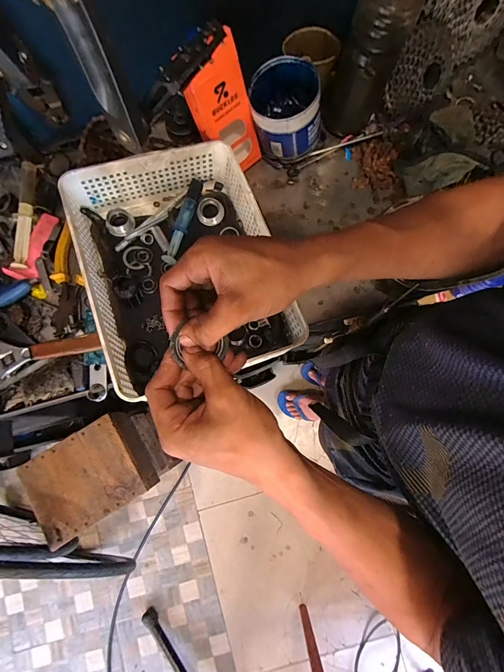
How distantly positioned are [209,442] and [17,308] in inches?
18.30

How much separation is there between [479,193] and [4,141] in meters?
0.39

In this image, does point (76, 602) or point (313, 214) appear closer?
point (313, 214)

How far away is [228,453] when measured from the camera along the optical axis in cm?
24.2

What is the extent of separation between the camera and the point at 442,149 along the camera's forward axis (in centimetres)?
51.0

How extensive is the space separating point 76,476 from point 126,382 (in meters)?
0.70

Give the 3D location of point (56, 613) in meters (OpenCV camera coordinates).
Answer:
(-0.732, 1.038, 1.225)

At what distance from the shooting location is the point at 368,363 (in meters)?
0.43

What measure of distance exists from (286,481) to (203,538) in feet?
4.13

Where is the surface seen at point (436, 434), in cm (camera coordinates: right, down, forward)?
(15.0, 8.0, 26.6)

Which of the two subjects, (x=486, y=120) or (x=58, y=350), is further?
(x=486, y=120)

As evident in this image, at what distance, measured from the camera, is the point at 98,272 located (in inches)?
18.12

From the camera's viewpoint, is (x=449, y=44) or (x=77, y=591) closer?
(x=449, y=44)

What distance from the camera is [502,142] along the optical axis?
1.829 ft

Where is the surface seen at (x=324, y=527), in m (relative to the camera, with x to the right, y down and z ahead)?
(0.058, 0.155, 0.266)

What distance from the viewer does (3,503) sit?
1274 millimetres

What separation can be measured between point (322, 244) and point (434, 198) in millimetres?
136

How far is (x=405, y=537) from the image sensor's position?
0.30 metres

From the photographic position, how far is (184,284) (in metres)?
0.27

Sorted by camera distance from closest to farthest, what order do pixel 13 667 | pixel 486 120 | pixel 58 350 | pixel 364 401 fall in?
pixel 364 401, pixel 58 350, pixel 486 120, pixel 13 667

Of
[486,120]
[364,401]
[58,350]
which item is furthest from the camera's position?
[486,120]

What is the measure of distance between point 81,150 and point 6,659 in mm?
1758

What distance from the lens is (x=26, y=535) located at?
1.04m
